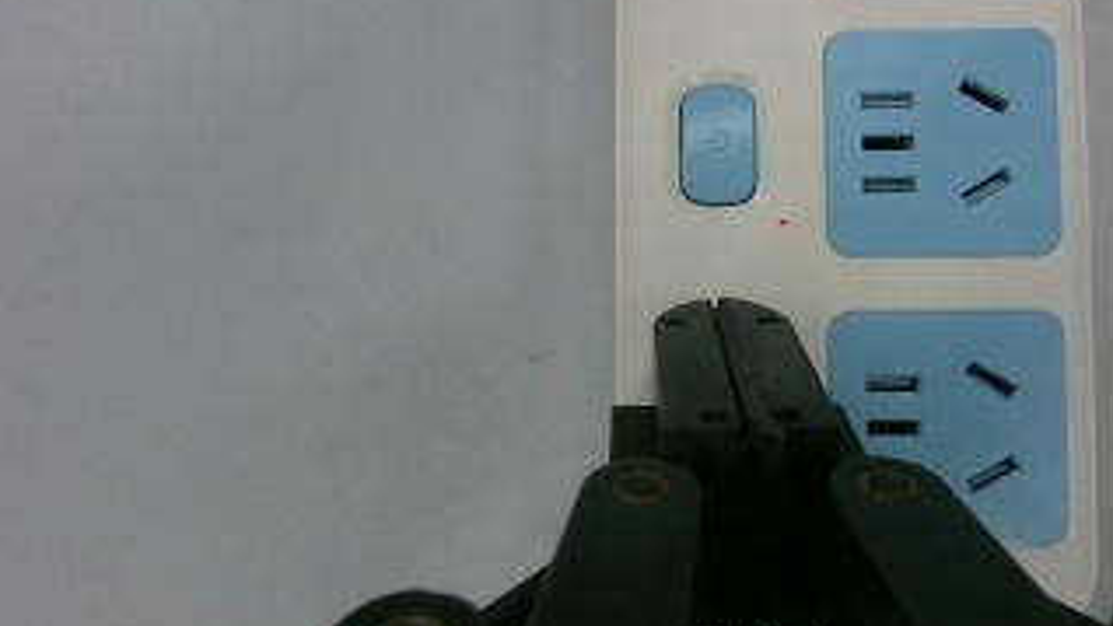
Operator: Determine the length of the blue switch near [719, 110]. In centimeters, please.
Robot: about 1.8cm
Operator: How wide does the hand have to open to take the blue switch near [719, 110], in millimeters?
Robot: about 11mm
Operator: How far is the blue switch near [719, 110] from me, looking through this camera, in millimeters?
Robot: about 117mm
